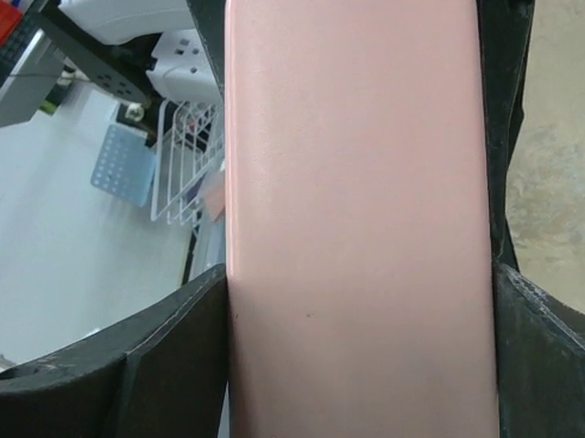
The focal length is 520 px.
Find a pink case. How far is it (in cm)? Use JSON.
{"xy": [365, 365], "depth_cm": 13.0}
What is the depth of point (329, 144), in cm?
13.4
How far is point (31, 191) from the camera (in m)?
2.345
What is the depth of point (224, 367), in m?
0.129
